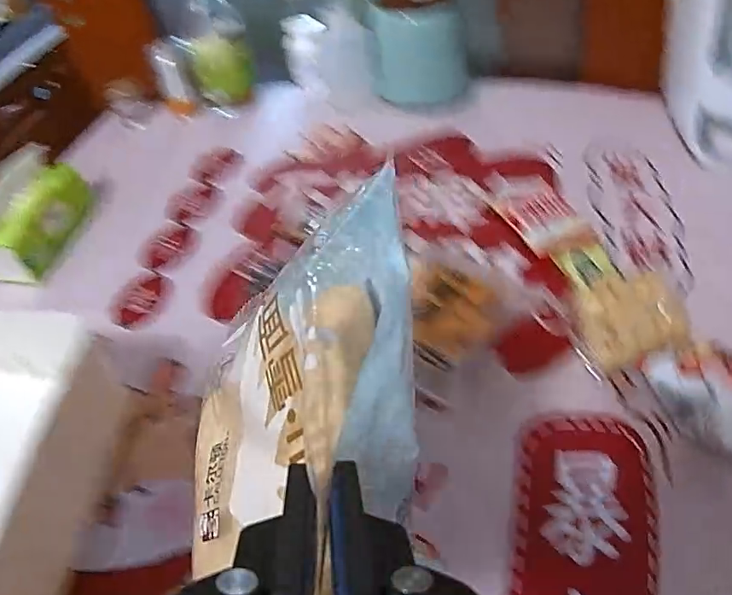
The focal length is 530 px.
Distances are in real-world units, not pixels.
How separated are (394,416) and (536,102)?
0.561 metres

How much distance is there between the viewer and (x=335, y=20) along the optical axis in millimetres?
527

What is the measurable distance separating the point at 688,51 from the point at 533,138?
207mm

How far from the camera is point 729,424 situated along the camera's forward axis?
23.6cm

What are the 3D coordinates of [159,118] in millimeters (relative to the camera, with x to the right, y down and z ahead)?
(-292, -266, 685)

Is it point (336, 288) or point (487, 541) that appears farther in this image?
point (487, 541)

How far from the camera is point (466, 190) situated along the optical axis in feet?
1.570

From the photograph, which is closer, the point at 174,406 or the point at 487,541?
the point at 487,541

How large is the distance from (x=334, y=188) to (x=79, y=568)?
400 mm

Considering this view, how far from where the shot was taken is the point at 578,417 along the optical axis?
0.316m

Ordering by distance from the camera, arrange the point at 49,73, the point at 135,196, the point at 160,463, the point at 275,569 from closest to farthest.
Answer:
the point at 275,569 < the point at 160,463 < the point at 135,196 < the point at 49,73

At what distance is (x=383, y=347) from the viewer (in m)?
0.133

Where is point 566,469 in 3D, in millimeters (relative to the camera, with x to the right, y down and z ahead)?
(126, 103, 294)

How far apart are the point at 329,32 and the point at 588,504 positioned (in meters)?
0.521

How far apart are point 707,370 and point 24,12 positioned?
1972mm

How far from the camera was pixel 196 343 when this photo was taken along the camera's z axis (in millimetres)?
395

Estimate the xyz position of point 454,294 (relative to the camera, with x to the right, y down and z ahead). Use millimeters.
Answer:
(58, -2, 339)

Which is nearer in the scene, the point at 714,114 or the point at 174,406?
the point at 174,406

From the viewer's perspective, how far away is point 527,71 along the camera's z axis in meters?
0.649

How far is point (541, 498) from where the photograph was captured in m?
0.285

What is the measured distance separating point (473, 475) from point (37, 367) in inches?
13.92

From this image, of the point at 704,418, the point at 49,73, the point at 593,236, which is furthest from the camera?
the point at 49,73

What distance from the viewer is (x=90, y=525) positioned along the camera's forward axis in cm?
29.8
